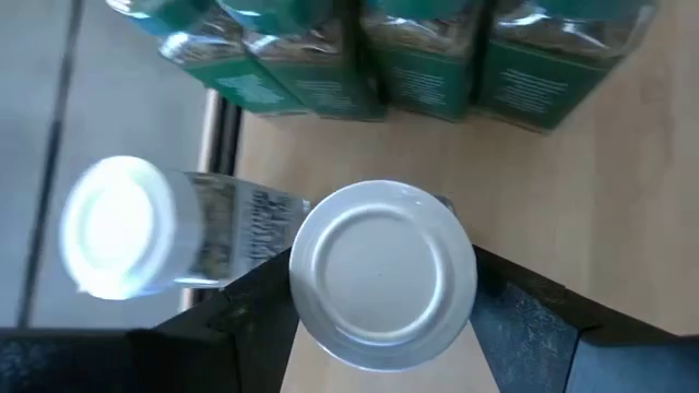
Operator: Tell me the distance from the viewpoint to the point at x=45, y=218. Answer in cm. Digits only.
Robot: 142.1
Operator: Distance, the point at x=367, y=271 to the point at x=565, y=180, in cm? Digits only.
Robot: 13.3
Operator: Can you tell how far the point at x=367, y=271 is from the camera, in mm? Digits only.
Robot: 81
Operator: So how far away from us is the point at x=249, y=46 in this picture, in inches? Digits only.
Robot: 5.1
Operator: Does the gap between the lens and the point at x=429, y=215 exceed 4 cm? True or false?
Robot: True.
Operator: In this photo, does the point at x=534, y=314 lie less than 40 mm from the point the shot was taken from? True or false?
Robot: False.
